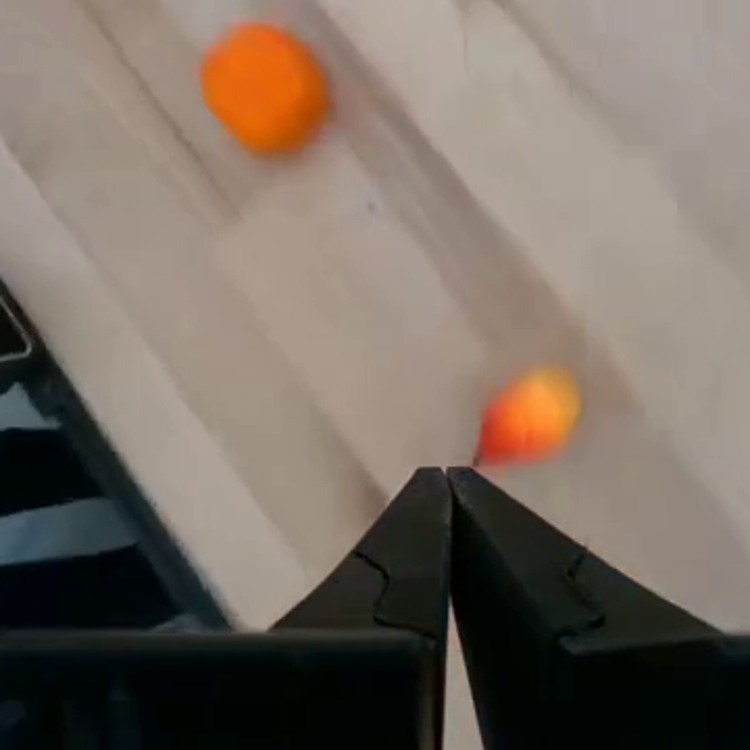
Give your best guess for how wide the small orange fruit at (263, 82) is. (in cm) 4 cm
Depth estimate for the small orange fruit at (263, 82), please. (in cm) 22 cm
